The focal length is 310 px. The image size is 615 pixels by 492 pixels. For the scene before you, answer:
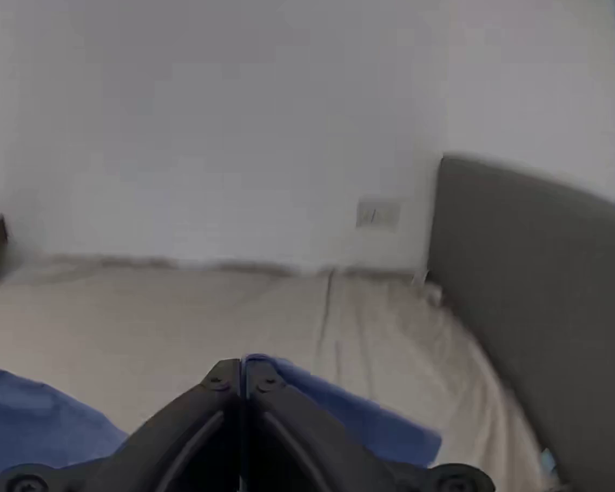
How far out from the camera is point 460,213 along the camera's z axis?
3.331ft

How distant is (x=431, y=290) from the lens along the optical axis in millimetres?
1137

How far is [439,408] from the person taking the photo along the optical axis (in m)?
0.631

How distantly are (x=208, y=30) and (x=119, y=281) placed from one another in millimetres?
1100

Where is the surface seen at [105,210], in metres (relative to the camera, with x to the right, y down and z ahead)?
(-0.925, -0.165, 1.200)

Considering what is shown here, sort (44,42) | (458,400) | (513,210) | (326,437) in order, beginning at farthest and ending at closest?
(44,42)
(513,210)
(458,400)
(326,437)

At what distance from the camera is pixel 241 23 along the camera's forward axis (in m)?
0.974

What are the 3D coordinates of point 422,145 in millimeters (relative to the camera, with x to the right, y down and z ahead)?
(488, -402, 1189)

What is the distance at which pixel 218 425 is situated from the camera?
0.252 feet

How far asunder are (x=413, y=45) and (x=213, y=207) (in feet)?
3.518

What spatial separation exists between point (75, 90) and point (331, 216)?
1289 millimetres

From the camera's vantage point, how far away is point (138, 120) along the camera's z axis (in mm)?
1074

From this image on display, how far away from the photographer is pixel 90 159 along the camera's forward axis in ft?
3.642

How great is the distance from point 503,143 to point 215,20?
1323 mm

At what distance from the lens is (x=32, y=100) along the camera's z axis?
962 millimetres

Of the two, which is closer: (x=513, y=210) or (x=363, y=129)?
(x=513, y=210)

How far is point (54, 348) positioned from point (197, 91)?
106.7 centimetres

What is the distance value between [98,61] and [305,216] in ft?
3.760

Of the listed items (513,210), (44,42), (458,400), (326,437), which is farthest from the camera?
(44,42)

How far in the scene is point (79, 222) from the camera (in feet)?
3.973

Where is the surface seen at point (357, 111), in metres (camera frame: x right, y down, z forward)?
(0.211, -0.516, 1.131)

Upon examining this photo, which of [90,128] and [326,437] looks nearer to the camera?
[326,437]
